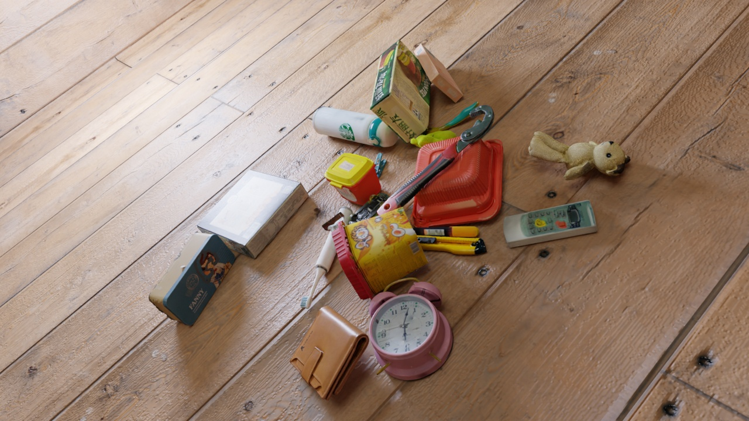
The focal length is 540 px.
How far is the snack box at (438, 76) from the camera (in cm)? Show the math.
Edges: (418, 44), (457, 101)
Real size ≈ 15.3 cm
Apparent size = √((457 - 418)² + (101 - 44)²) = 69 px
Distance = focal length · real size / apparent size = 540 · 15.3 / 69 = 119.7 cm
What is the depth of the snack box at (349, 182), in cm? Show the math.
Edges: (340, 155), (379, 193)
Real size ≈ 10.6 cm
Apparent size = √((379 - 340)² + (193 - 155)²) = 54 px
Distance = focal length · real size / apparent size = 540 · 10.6 / 54 = 106.0 cm
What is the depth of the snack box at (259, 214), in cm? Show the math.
Edges: (291, 180), (229, 248)
Real size ≈ 19.5 cm
Apparent size = √((291 - 229)² + (248 - 180)²) = 92 px
Distance = focal length · real size / apparent size = 540 · 19.5 / 92 = 114.5 cm
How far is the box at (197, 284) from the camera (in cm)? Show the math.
Edges: (222, 239), (166, 315)
Real size ≈ 17.9 cm
Apparent size = √((222 - 166)² + (315 - 239)²) = 94 px
Distance = focal length · real size / apparent size = 540 · 17.9 / 94 = 102.8 cm
